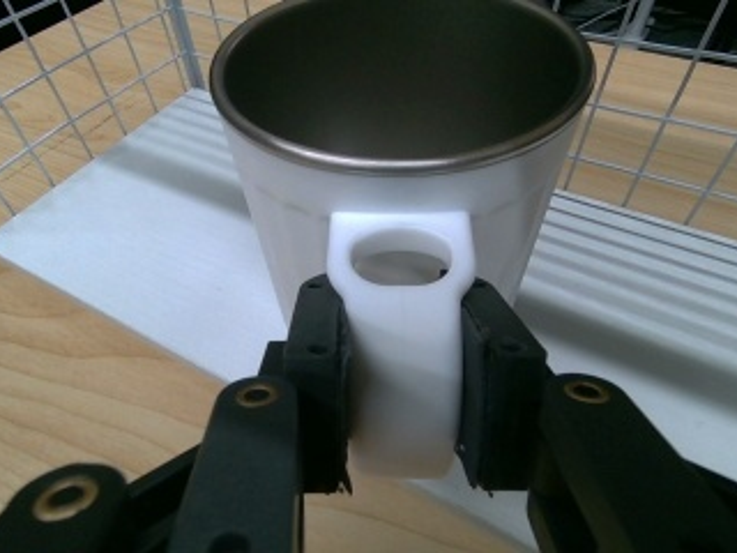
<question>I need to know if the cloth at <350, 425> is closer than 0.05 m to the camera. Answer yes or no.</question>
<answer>Cloth not found.</answer>
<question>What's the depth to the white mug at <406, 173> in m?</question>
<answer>0.080 m.</answer>
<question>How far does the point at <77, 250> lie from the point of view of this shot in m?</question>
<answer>0.222 m.</answer>
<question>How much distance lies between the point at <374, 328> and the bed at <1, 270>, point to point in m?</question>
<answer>Not in the image.</answer>
